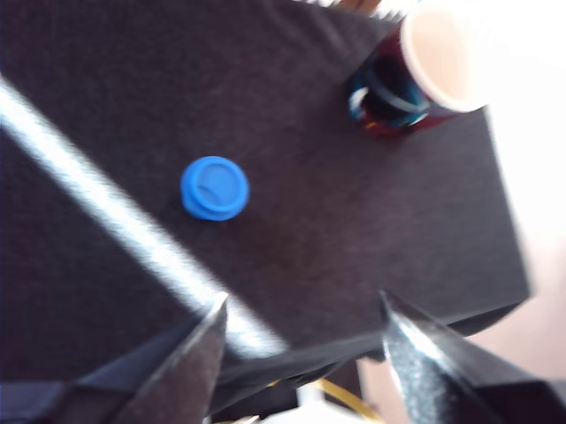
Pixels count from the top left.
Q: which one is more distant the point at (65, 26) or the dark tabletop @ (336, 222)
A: That's the dark tabletop @ (336, 222).
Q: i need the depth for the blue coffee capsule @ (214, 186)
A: About 24.1 centimetres.
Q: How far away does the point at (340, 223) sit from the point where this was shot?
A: Depth: 30.3 centimetres.
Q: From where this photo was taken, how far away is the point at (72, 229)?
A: Looks like 22.3 centimetres.
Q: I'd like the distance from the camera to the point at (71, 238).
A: Roughly 22.2 centimetres from the viewpoint.
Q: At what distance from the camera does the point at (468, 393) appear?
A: I'd say 7.7 centimetres.
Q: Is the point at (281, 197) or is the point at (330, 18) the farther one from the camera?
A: The point at (330, 18) is further away.
